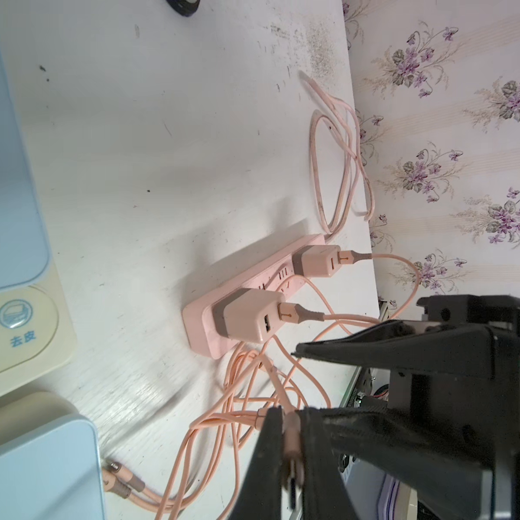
How much space is there between your fingertips and the pink power strip? Round it.
20 cm
